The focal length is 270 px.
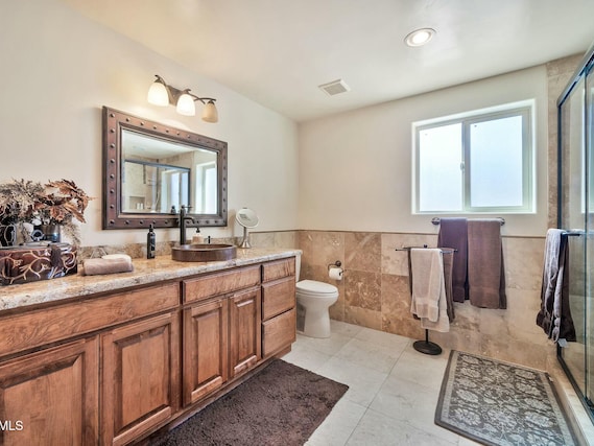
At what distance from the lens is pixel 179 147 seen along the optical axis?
2.04 metres

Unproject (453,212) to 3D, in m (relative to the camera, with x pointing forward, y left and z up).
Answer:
(2.54, -1.41, 0.09)

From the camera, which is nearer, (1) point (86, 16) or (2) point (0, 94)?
(2) point (0, 94)

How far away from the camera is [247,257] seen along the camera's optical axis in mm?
1868

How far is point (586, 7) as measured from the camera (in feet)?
5.31

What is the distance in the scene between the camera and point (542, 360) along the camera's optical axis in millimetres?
2174

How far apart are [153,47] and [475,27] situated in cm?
210

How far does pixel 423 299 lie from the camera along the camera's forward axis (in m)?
2.37

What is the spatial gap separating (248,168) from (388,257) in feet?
5.46

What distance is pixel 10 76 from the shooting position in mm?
1277

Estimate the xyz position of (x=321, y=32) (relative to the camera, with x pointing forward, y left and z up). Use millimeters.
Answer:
(1748, -148, 1218)

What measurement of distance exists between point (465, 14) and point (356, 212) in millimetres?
1774

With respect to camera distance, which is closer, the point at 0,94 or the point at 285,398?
the point at 0,94

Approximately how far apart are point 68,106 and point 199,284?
4.14 ft

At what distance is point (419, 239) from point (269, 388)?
183 centimetres

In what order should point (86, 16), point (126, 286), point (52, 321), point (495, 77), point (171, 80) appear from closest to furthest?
1. point (52, 321)
2. point (126, 286)
3. point (86, 16)
4. point (171, 80)
5. point (495, 77)

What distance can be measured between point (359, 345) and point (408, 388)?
646mm

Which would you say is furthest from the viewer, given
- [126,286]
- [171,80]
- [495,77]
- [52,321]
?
[495,77]

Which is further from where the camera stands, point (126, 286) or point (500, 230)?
point (500, 230)

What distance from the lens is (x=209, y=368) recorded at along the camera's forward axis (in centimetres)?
156

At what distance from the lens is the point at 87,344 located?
106 cm

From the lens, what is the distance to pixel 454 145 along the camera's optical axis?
8.58ft

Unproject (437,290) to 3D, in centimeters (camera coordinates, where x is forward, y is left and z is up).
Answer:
(232, -116, -56)
